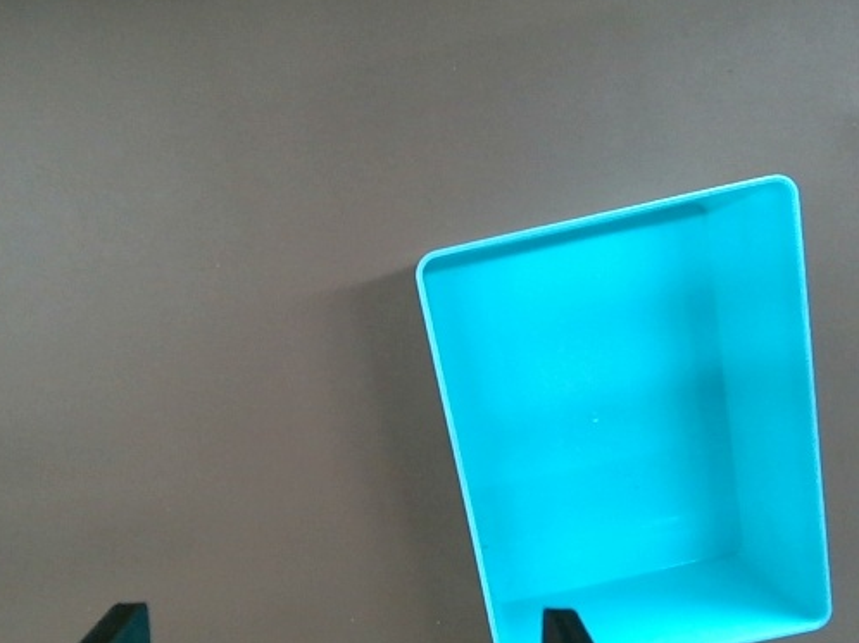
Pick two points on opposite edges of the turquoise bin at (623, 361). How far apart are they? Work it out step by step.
Actual size ≈ 25.7 cm
Edges: (459, 474), (813, 398)
Size in the image = √((813 − 459)² + (474 − 398)²) = 362 px
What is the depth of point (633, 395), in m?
0.54
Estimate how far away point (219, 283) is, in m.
0.51
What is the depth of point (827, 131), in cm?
49.7
